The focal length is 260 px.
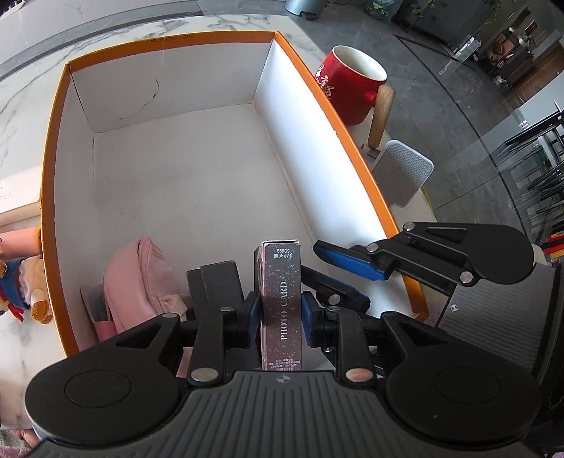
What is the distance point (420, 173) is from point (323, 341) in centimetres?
23.0

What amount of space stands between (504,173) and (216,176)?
7.406 ft

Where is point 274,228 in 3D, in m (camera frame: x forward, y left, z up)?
(0.274, 0.009, 0.007)

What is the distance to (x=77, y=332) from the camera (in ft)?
0.358

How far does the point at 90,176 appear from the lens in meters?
0.215

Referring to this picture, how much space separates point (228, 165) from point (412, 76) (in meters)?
1.755

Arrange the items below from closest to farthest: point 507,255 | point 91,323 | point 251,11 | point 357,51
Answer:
point 507,255, point 91,323, point 357,51, point 251,11

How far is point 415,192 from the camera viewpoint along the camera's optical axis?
0.889ft

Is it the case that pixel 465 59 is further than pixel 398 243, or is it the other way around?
pixel 465 59

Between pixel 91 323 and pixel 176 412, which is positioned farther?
pixel 91 323

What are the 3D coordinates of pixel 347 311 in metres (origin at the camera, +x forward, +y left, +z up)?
(0.098, -0.025, -0.030)

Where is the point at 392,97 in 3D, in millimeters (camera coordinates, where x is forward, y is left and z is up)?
(267, -132, 167)

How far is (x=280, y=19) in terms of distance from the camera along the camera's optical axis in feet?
1.434

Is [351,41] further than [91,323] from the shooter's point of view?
Yes

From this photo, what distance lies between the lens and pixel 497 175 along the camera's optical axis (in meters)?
1.419

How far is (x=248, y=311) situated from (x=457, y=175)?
1.466 m

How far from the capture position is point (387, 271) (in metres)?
0.153

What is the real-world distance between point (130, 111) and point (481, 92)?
11.061 ft

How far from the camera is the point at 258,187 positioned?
0.283 meters

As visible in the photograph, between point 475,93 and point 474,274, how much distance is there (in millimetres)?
3010

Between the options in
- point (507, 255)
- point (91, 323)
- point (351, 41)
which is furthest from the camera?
point (351, 41)

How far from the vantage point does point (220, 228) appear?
0.256 m

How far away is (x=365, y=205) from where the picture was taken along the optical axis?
19.3cm
